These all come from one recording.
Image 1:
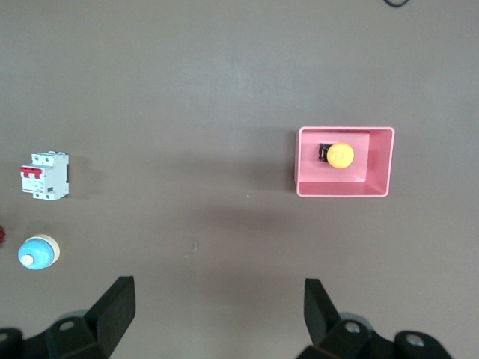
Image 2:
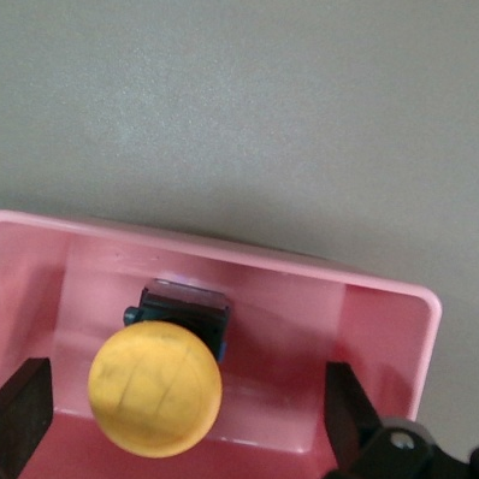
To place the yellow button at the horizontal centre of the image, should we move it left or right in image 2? Right.
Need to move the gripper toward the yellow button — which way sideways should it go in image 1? Right.
